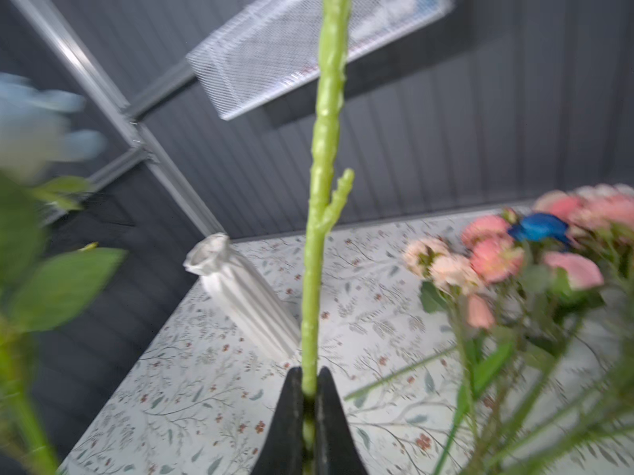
1. What depth does the camera see the white ribbed vase at [244, 300] at? Answer in a sentence.
It's 40.6 cm away.
2. What depth does the camera see the point at [434, 104] at? Answer in a sentence.
It's 47.6 cm away.
3. What depth does the camera see the point at [157, 402] at? Answer in a sentence.
It's 55.5 cm away.
4. What depth does the camera see the point at [411, 369] at? Answer in a sentence.
It's 38.7 cm away.
5. What depth does the camera see the point at [509, 378] at? Answer in a sentence.
It's 32.8 cm away.
6. What depth does the camera see the point at [76, 392] at? Answer in a sentence.
It's 62.4 cm away.
7. closer one? the point at [70, 18] / the point at [497, 240]
Answer in a sentence.
The point at [497, 240] is closer to the camera.
8. If you measured straight from the white ribbed vase at [244, 300] to the point at [411, 369] with a ruler, what would you get? Answer in a sentence.
The distance is about 26.2 cm.
